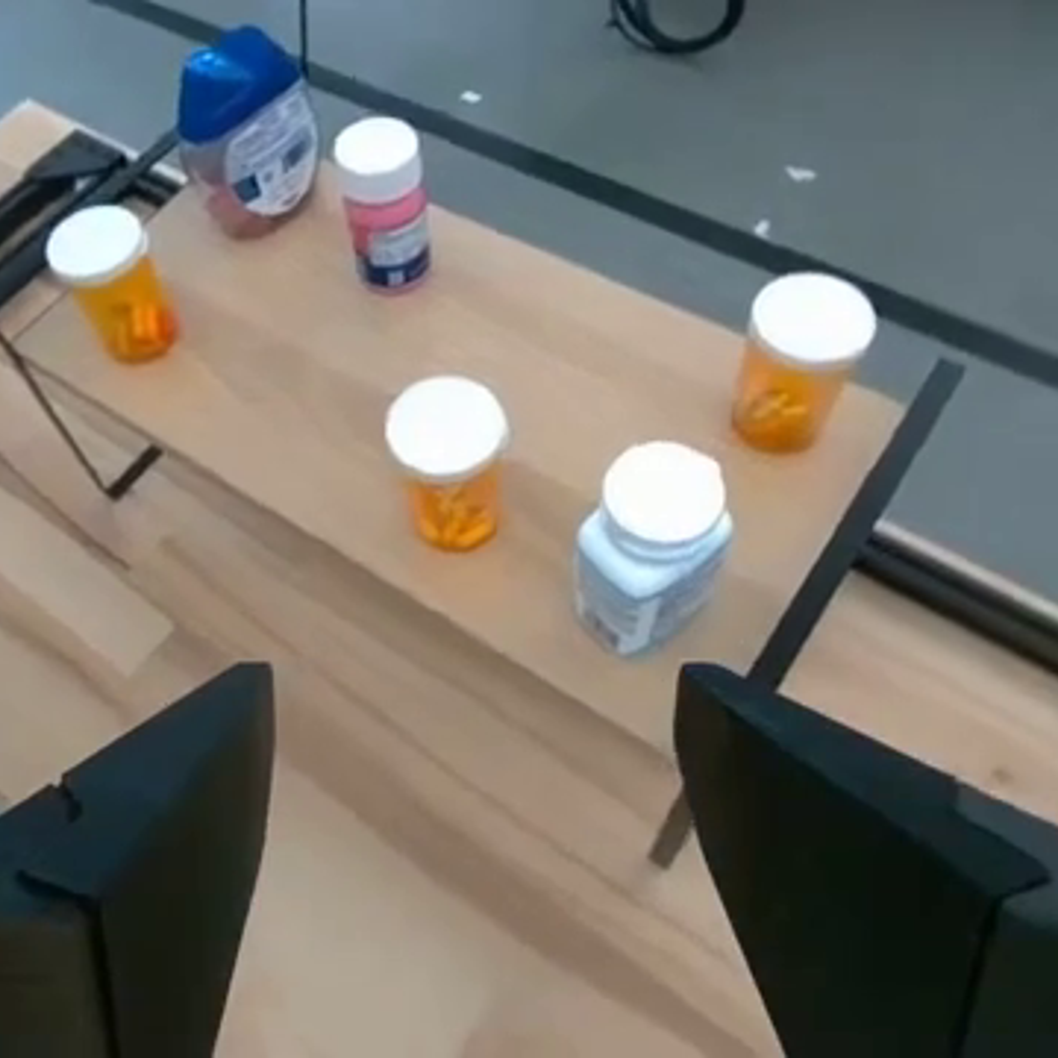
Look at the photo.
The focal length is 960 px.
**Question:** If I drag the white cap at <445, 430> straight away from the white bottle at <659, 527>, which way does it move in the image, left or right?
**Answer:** left

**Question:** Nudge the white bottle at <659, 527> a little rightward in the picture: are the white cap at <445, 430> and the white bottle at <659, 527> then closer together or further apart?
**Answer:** further apart

